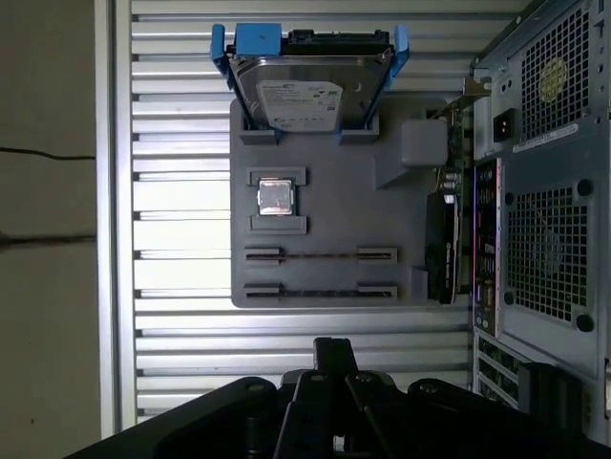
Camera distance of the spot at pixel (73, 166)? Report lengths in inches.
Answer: 46.3
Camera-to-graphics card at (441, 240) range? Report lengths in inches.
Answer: 12.1
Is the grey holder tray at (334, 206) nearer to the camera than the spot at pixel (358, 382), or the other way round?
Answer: spot at pixel (358, 382)
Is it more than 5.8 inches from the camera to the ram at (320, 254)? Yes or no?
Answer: Yes.
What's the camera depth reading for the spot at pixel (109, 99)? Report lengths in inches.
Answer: 14.8
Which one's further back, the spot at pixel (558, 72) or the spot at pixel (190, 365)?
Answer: spot at pixel (190, 365)
